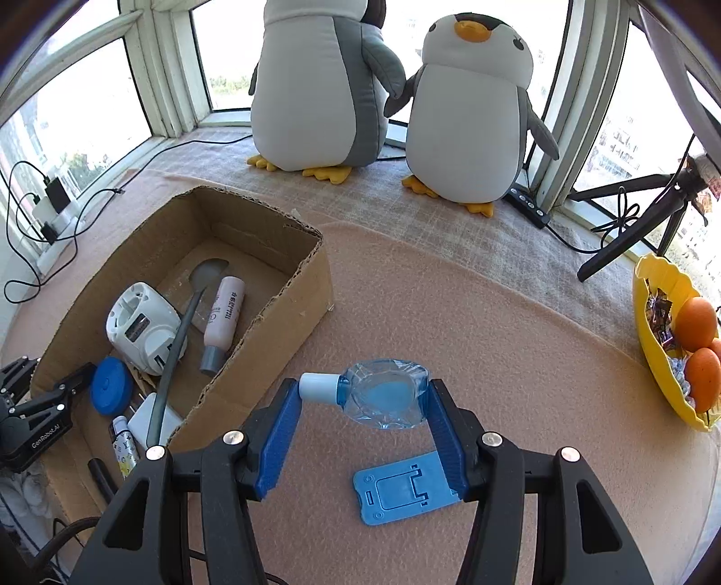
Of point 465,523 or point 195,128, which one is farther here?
point 195,128

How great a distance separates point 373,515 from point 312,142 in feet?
1.11

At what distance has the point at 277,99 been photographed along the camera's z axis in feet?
0.75

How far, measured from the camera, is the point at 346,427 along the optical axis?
162mm

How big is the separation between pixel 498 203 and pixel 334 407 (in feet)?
0.93

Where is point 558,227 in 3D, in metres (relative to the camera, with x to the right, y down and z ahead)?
(0.240, -0.105, 0.266)

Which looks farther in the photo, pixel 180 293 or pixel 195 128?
pixel 195 128

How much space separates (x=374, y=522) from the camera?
0.419ft

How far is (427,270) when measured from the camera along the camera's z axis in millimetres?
224

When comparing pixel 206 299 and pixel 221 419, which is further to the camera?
pixel 206 299

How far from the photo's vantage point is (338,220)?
252 millimetres

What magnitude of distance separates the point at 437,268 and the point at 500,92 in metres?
0.17

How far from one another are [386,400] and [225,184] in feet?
1.10

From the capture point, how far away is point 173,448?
0.10 metres

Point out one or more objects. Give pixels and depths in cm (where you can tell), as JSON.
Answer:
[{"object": "pink mat", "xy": [495, 360], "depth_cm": 18.4}, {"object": "cardboard box", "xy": [279, 332], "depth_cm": 14.6}, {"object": "small clear blue bottle", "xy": [382, 394]}]

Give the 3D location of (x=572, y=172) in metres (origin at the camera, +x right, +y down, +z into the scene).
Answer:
(0.251, -0.167, 0.227)

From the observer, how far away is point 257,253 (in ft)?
0.72

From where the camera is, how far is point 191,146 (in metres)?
0.39
